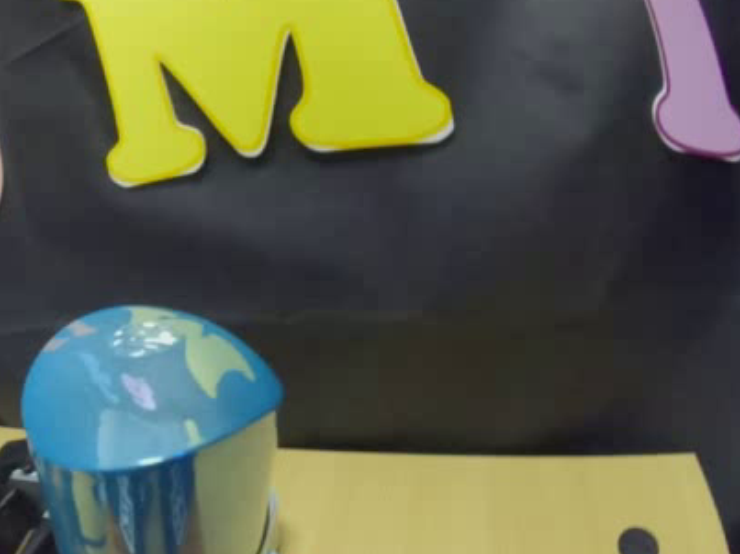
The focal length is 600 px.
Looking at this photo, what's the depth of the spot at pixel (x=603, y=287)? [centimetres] Approx. 53.0 cm.
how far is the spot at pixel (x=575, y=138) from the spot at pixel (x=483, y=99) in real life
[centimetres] Approx. 8.7 cm.
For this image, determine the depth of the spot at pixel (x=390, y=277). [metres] Approx. 0.575 m.
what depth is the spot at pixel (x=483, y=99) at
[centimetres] Approx. 49.6 cm.
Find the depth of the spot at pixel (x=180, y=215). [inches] Approx. 23.1 in.
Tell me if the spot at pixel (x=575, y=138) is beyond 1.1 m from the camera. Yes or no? No.
